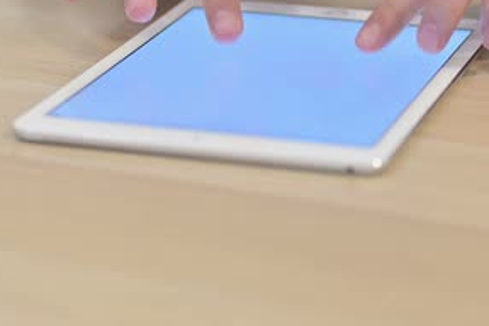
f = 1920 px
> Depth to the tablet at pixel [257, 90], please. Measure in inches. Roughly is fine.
Approximately 36 inches.
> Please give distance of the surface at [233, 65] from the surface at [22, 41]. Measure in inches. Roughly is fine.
Approximately 5 inches.
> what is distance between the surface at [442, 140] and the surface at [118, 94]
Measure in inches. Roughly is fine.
Approximately 6 inches.
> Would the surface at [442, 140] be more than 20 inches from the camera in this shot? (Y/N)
Y.
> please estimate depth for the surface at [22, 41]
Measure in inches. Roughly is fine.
Approximately 39 inches.
